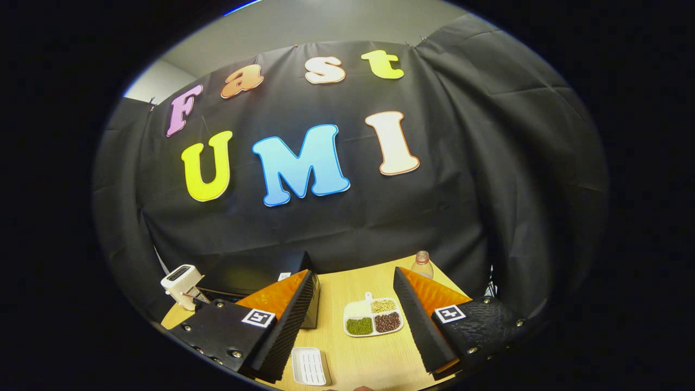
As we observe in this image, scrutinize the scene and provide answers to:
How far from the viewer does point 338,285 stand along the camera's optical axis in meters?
0.52

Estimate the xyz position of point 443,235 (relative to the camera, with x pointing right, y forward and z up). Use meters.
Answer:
(0.404, 0.651, -0.177)

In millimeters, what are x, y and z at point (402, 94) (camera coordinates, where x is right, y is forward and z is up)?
(244, 631, 541)

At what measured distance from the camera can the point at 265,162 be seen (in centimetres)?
59.8

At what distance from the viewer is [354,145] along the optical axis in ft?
2.06

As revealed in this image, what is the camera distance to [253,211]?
0.61 metres

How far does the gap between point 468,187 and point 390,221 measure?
16.00 inches

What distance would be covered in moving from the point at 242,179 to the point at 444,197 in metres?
0.82

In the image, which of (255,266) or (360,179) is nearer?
(255,266)

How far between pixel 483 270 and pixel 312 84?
128.2 centimetres

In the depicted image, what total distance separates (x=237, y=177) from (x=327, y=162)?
1.193ft

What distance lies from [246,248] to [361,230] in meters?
0.48

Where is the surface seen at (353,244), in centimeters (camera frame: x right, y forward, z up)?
(1.6, 63.3, -19.2)

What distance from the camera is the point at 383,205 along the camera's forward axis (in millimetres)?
639

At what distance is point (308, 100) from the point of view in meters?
0.59

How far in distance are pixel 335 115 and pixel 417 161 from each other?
1.253 ft

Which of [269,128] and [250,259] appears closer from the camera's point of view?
[250,259]

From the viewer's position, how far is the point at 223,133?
535 mm

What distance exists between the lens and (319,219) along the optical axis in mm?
631

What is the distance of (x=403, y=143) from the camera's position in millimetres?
638

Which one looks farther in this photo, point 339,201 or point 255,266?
point 339,201
